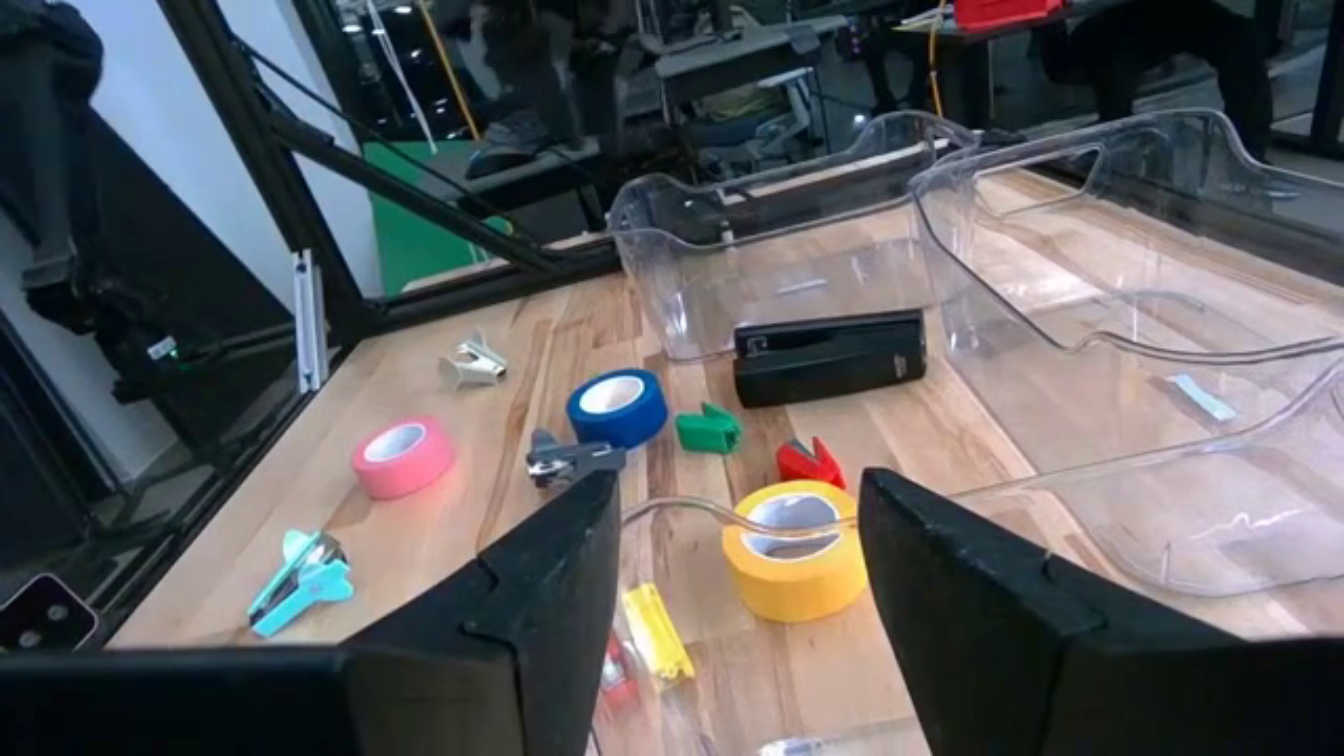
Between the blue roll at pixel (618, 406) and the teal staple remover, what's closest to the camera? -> teal staple remover
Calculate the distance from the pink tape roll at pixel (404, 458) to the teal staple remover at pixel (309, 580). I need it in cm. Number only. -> 9.6
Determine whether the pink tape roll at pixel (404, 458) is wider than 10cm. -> No.
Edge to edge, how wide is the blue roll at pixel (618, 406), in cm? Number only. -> 5.9
